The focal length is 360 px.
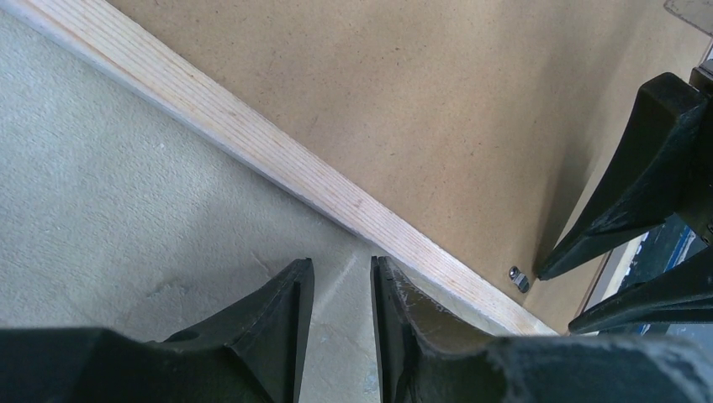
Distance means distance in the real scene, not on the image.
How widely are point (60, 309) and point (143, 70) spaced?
0.079 metres

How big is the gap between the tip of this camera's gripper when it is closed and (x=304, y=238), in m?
0.019

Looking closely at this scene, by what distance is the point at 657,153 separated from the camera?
0.146m

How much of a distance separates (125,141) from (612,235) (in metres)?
0.221

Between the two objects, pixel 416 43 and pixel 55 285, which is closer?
pixel 55 285

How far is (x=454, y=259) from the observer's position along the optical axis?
17.9 centimetres

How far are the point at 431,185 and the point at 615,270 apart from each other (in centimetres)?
17.8

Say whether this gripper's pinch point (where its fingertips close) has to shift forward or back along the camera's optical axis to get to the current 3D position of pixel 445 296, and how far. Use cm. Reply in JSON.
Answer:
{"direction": "forward", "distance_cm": 3.5}

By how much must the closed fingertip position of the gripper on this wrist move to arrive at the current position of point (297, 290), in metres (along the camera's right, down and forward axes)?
(-0.013, 0.002, -0.035)

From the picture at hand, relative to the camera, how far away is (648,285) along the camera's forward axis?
0.518ft

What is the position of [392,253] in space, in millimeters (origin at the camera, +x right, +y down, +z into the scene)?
(13, 22, 160)

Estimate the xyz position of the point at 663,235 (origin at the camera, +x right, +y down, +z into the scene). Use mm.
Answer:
(262, 26, 310)

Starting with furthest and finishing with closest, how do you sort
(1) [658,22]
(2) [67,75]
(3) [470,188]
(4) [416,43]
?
(1) [658,22], (3) [470,188], (4) [416,43], (2) [67,75]

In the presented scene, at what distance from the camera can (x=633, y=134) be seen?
15.6 centimetres

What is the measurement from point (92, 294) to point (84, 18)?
0.082 metres

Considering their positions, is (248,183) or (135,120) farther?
(248,183)

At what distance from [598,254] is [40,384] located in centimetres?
23.2

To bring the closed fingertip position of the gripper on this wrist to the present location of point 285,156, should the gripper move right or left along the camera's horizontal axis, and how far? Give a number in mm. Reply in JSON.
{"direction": "left", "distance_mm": 20}

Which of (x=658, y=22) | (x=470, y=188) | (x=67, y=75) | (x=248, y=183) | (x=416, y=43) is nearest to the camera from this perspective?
(x=67, y=75)

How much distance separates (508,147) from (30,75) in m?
0.192

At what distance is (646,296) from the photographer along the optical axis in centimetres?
15.8

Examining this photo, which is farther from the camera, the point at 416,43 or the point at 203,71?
the point at 416,43

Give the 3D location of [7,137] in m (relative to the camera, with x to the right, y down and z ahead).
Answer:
(-0.099, -0.019, 0.099)

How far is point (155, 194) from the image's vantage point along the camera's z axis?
119 mm

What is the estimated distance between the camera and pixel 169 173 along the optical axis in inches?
4.72

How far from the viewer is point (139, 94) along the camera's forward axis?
0.109 metres

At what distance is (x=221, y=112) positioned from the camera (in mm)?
118
